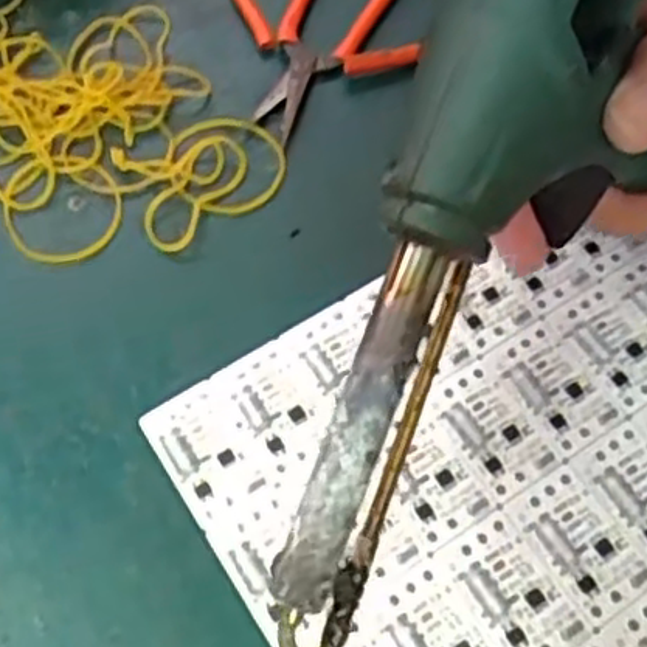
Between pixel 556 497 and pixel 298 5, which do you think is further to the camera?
pixel 298 5

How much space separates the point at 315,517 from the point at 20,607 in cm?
10.7

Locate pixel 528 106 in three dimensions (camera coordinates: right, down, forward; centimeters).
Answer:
(4.3, -4.6, 20.4)

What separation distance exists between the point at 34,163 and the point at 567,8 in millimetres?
201

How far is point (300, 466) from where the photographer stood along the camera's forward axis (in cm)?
29.3

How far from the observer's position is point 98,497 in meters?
0.28

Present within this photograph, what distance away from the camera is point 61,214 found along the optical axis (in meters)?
0.33

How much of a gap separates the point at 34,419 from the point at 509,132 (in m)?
0.17

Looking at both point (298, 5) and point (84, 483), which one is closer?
point (84, 483)

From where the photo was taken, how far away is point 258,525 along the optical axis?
285 millimetres

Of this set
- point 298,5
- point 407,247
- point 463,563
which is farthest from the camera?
point 298,5

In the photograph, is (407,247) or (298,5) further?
(298,5)

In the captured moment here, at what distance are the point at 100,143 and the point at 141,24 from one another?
0.185ft

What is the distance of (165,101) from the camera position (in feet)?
1.13

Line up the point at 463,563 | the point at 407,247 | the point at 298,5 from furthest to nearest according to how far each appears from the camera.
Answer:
1. the point at 298,5
2. the point at 463,563
3. the point at 407,247

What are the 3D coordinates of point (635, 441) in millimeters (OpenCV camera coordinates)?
(93, 34, 301)

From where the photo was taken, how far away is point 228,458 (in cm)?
29.3

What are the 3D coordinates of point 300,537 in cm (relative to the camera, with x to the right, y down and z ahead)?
(-0.6, 4.6, 21.4)

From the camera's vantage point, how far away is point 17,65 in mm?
349

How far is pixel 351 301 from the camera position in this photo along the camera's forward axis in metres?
0.32

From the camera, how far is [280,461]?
0.961 ft

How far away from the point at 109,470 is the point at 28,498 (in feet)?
0.08

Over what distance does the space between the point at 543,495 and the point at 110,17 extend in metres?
0.23
